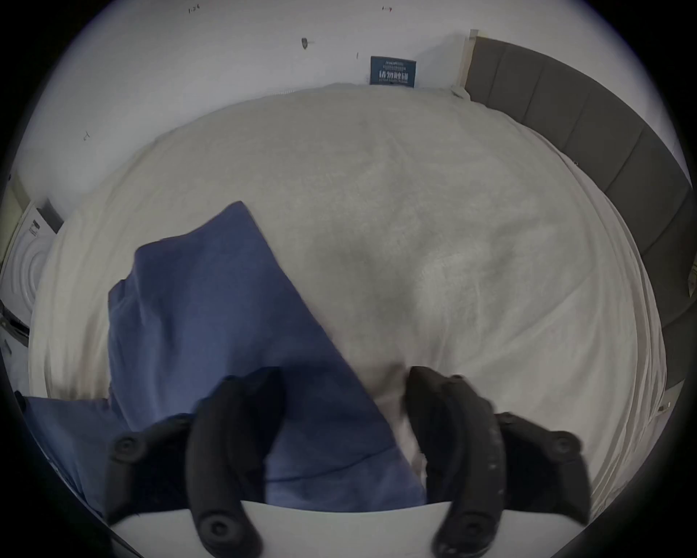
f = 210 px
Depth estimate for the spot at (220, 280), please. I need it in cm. About 12.1 centimetres from the camera.
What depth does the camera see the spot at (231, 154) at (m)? That's 0.214 metres.
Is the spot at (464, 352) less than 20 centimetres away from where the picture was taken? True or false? true
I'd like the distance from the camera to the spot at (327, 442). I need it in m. Looks like 0.083 metres.
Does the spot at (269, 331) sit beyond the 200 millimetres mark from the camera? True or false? false
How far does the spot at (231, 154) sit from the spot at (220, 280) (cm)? My estimate is 20.5 centimetres.
